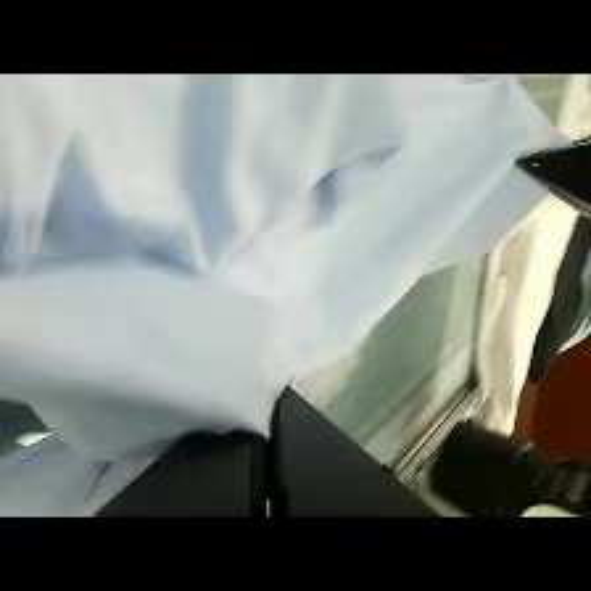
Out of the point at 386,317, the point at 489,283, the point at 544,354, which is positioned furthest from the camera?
the point at 544,354

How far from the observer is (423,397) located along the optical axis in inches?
23.27

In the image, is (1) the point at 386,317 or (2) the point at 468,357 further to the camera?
(2) the point at 468,357

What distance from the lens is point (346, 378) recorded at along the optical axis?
45.0 centimetres

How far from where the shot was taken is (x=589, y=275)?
1.096 meters

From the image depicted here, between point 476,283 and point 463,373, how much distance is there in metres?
0.104

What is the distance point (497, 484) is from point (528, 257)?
24.0 cm

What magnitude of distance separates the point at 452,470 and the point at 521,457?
0.065 m

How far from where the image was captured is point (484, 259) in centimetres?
64.1

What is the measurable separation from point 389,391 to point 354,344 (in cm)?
9.5

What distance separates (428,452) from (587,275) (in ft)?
2.096

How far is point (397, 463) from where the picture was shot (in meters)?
0.576

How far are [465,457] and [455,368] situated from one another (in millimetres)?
90

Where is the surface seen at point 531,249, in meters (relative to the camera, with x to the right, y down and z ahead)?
(0.268, -0.059, 0.663)

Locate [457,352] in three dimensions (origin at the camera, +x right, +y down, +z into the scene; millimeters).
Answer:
(186, 47, 646)

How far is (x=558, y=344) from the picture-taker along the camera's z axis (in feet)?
3.494

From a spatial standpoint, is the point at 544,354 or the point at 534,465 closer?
the point at 534,465

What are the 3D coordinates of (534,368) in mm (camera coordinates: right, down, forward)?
(405, 98, 992)

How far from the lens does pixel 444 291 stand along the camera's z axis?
1.860 feet

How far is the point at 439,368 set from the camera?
0.609m

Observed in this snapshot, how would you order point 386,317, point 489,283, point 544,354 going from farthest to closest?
point 544,354 > point 489,283 > point 386,317

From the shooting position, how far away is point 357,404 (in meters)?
0.476
